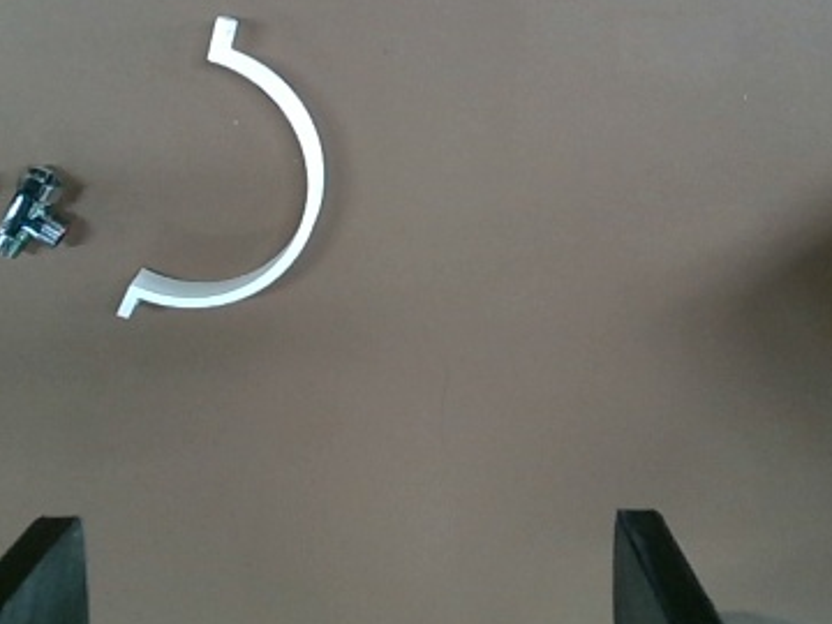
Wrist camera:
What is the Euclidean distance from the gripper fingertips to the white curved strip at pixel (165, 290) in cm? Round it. ~42 centimetres
